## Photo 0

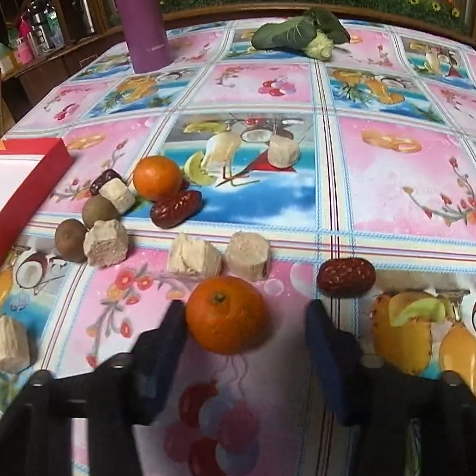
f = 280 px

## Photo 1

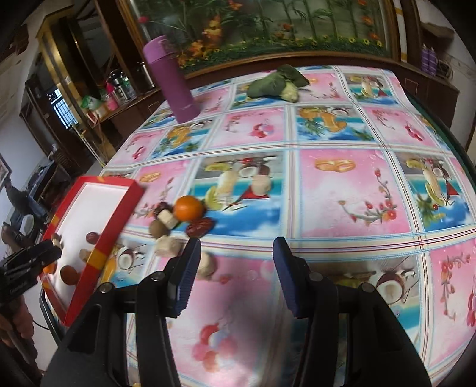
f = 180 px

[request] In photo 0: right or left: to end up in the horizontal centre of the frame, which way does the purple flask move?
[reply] right
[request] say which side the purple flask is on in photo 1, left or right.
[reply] left
